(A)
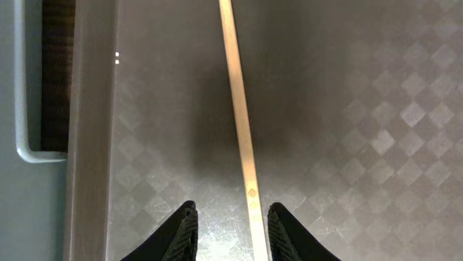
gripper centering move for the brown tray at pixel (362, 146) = Right 3 inches; up 0 inches.
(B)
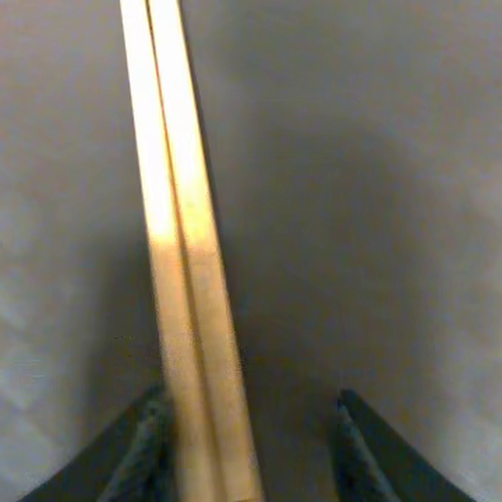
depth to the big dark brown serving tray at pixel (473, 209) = 4 inches.
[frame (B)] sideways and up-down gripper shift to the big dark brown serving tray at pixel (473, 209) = Right 2 inches; up 1 inch.
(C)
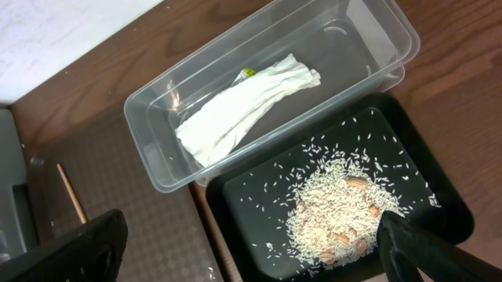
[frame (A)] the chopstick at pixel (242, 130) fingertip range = 2 inches.
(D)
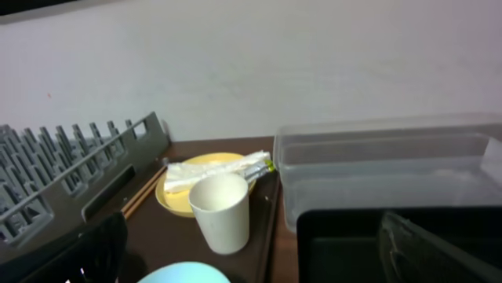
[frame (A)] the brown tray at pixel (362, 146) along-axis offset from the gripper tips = 2 inches.
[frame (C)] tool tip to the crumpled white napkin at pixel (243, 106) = 10 inches.
